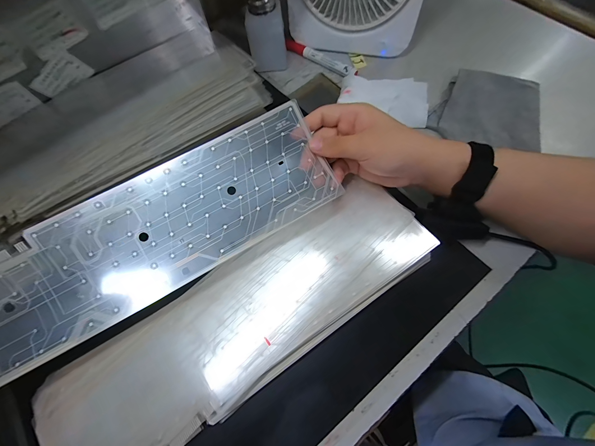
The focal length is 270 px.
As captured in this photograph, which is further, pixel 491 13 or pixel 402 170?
pixel 491 13

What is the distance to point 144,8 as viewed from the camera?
326 millimetres

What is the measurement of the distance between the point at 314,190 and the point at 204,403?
229 millimetres

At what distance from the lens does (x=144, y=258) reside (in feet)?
0.83

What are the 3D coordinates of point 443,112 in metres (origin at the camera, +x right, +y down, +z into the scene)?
(0.208, -0.157, 0.379)

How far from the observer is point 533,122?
0.36m

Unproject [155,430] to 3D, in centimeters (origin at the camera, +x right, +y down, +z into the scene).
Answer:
(-13.1, 19.1, 24.6)

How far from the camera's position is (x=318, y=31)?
16.66 inches

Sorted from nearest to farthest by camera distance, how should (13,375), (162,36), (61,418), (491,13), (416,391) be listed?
(13,375), (61,418), (162,36), (416,391), (491,13)

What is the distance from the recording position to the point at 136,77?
14.55 inches

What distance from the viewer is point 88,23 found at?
0.30 meters

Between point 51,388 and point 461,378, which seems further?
point 461,378

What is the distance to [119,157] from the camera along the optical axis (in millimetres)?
298

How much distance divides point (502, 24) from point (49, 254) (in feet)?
2.31

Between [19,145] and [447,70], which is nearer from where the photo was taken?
[19,145]

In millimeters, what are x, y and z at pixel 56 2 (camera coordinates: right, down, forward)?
(-248, -227, 274)

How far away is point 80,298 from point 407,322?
1.034 ft

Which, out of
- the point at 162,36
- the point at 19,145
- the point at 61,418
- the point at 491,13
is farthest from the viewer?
the point at 491,13

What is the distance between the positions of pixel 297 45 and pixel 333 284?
0.40 meters

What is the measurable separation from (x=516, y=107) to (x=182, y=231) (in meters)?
0.46

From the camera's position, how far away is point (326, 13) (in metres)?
0.40

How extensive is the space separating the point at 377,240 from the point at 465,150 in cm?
12.4

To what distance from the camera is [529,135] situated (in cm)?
35.3
